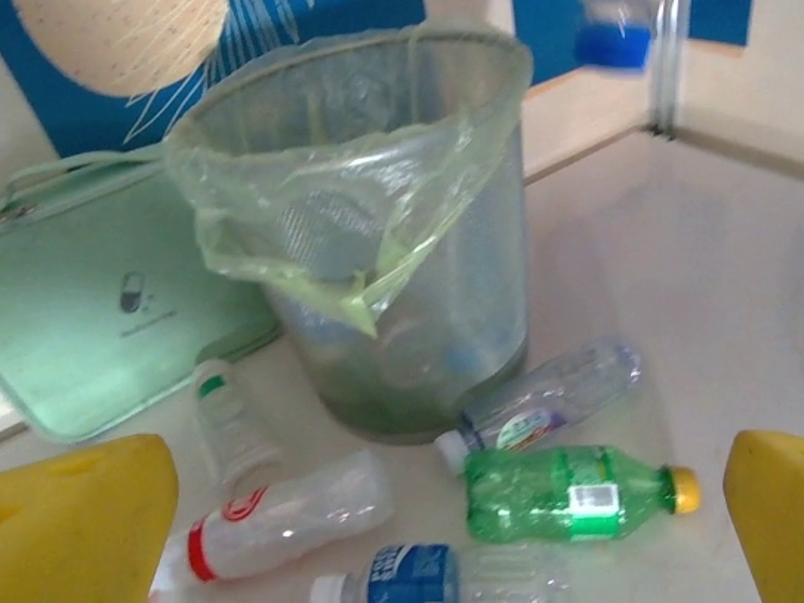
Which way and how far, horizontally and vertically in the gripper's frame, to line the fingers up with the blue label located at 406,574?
Left: 0.9 inches / down: 9.9 inches.
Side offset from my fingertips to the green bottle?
Right: 3.0 inches.
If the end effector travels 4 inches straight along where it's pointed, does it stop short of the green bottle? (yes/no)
Yes.
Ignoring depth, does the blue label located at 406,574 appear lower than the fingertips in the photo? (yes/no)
Yes.
